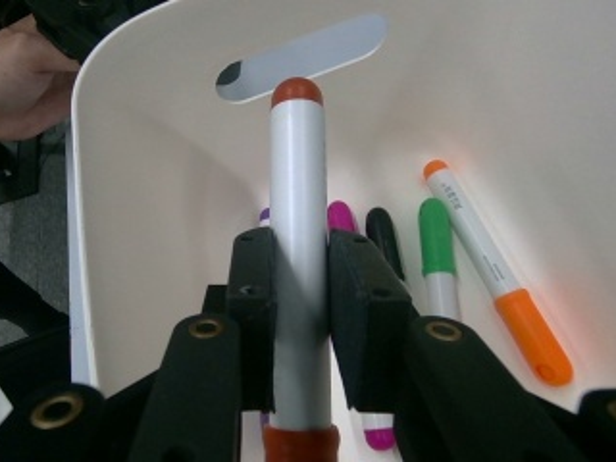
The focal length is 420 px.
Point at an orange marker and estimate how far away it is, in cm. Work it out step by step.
Pixel: (497, 280)
Endpoints: (427, 164), (563, 385)
Span in the image = √((563 - 427)² + (385 - 164)²) = 259 px
Actual span ≈ 13.1 cm
Depth = focal length · actual span / span in the image = 420 · 13.1 / 259 = 21.2 cm
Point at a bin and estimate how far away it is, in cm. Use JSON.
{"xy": [139, 174], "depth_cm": 17.4}
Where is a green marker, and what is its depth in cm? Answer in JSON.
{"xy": [436, 253], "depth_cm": 22.1}
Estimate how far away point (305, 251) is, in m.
0.100
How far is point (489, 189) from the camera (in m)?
0.232
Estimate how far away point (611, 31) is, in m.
0.138
